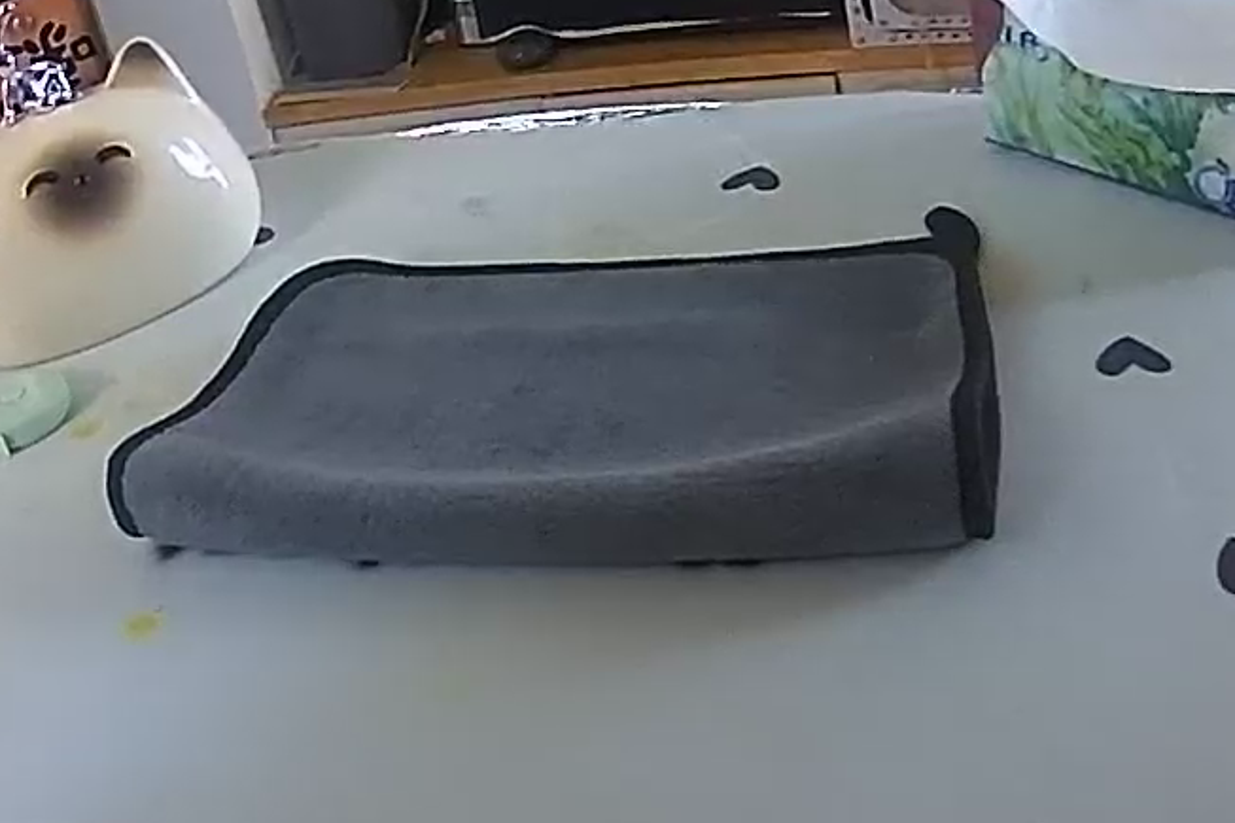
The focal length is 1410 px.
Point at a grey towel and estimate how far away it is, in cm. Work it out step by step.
Pixel: (693, 405)
Edge pixels: (118, 450), (994, 375)
Size in the image = sqrt((994 - 118)^2 + (450 - 375)^2) = 879 px
True size ≈ 29.5 cm
Depth = focal length * true size / size in the image = 1410 * 29.5 / 879 = 47.3 cm
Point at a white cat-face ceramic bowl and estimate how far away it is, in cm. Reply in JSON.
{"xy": [72, 226], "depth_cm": 59.8}
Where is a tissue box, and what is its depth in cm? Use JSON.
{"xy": [1228, 97], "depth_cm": 49.4}
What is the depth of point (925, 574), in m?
0.40
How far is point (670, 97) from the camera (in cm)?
210.1
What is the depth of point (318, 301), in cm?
57.7
